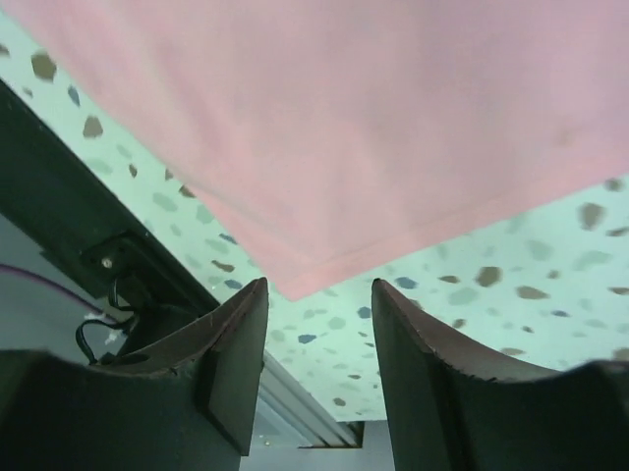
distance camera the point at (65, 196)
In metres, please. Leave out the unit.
0.29
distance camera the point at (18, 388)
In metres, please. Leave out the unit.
0.03
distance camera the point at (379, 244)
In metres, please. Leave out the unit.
0.27
